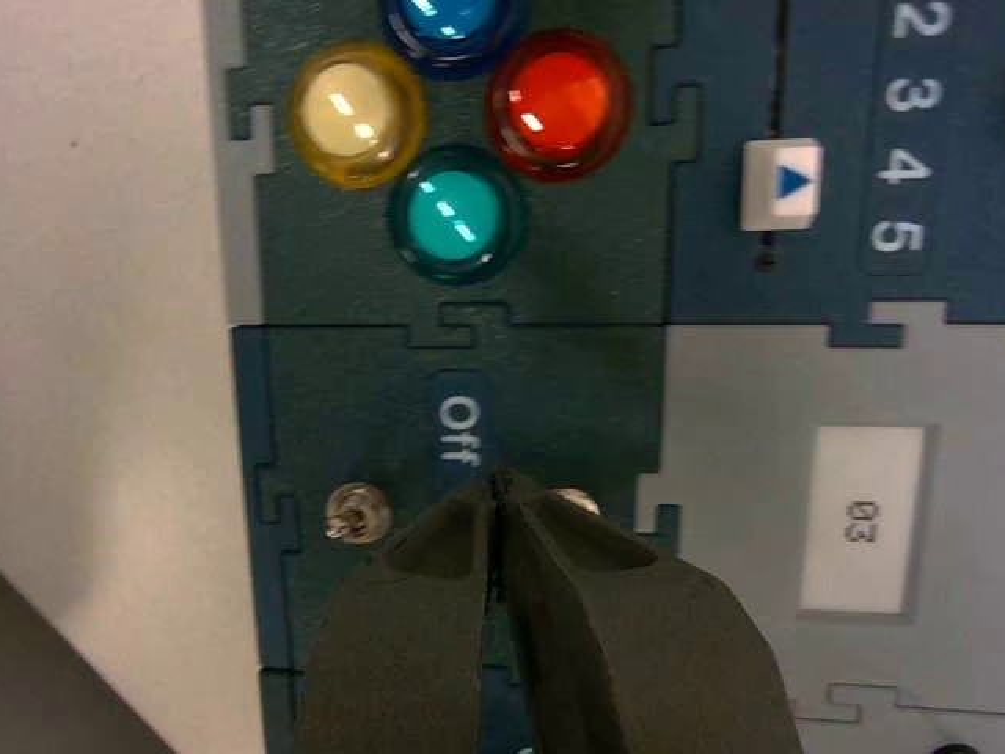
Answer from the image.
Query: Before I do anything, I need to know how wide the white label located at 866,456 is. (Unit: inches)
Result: 1.0 in, roughly.
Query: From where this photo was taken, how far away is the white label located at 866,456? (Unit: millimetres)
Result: It's about 165 mm away.
